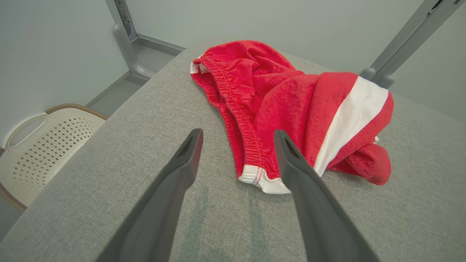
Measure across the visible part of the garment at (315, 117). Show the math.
Actual span ≈ 17.4 cm
Edge pixels: (222, 117), (391, 117)
Apparent span = 391 − 222 = 169 px
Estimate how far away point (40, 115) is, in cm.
44.4
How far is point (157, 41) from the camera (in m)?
0.81
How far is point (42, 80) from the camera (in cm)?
42.0
